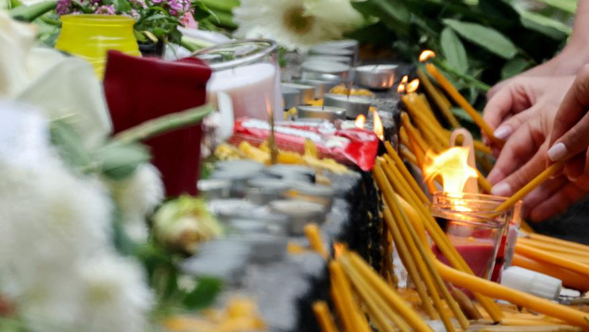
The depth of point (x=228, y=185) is 1.34 m.
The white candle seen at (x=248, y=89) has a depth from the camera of 1.61 m.
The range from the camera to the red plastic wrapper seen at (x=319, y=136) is 1.56 m.
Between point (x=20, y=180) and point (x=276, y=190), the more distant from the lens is point (x=276, y=190).
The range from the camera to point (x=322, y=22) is 2.28 m.
